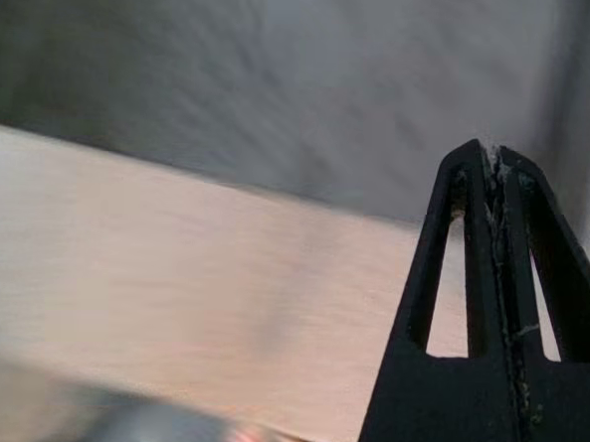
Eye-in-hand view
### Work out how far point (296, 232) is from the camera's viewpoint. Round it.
29 centimetres

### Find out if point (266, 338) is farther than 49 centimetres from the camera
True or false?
false

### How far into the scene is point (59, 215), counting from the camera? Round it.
32 centimetres

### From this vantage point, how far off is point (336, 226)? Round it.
29 centimetres

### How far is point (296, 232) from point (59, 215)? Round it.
11 centimetres

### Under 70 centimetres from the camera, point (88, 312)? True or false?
true

